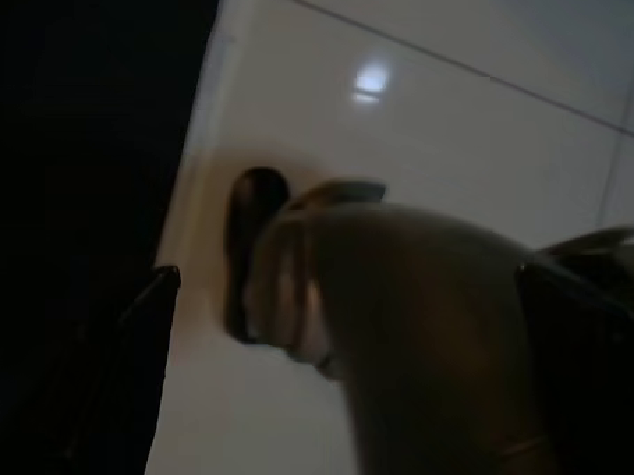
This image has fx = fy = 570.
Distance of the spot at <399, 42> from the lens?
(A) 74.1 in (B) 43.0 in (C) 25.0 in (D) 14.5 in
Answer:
C
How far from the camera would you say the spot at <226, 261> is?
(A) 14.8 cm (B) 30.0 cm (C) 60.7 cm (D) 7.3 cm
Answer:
C
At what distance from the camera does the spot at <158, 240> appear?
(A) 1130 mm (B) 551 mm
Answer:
B
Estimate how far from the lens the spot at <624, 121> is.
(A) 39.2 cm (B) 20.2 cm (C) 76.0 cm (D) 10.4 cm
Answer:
C
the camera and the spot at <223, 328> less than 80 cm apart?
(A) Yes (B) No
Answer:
A
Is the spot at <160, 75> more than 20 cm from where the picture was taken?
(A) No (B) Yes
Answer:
B
